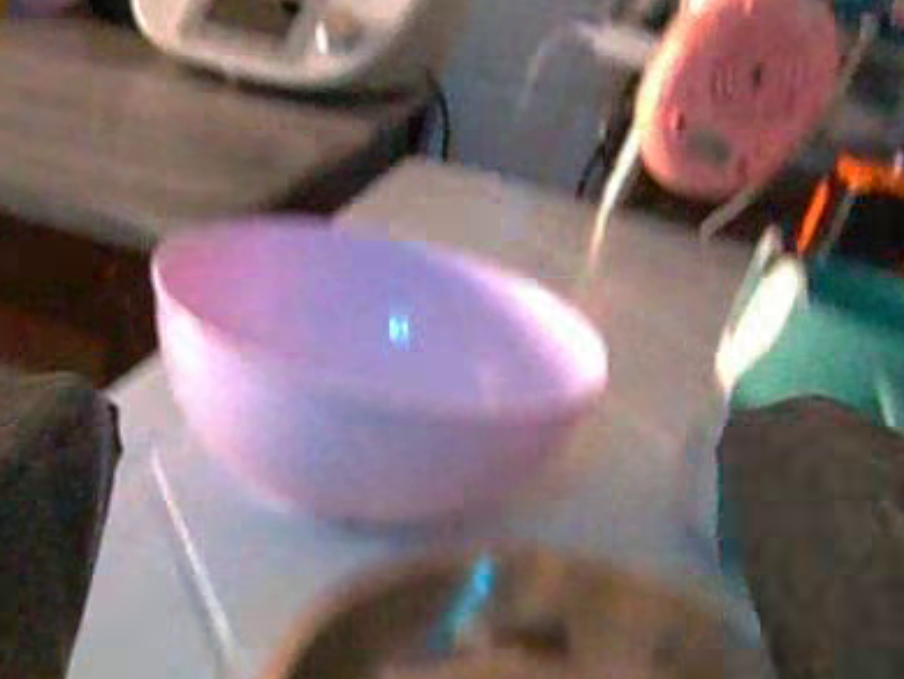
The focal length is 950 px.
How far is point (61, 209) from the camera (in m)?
0.540
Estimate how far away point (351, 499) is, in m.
0.272
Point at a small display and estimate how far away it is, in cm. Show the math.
Position in the image: (246, 8)
Edge pixels: (211, 0), (296, 21)
Span in pixels = √((296 − 211)² + (21 − 0)²) = 88 px
True span ≈ 8.5 cm
Depth = focal length × true span ÷ span in pixels = 950 × 8.5 ÷ 88 = 91.8 cm
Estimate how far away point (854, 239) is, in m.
0.654
